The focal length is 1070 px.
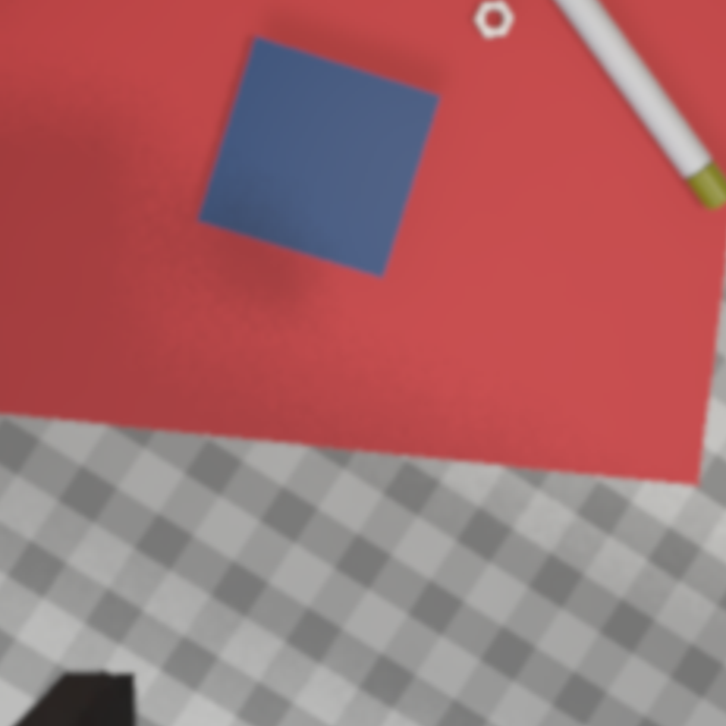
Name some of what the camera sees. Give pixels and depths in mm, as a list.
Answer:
- nut (501,11): 303 mm
- pen (605,42): 298 mm
- tile (319,158): 309 mm

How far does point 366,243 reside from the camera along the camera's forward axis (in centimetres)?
31.3

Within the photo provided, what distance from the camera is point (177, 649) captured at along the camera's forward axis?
34.6 cm

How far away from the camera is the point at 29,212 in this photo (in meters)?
0.325

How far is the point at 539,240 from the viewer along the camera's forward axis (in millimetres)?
319

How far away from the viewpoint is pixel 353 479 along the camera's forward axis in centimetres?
33.5

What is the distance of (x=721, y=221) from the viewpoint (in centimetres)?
31.5

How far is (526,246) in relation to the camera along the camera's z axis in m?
0.320
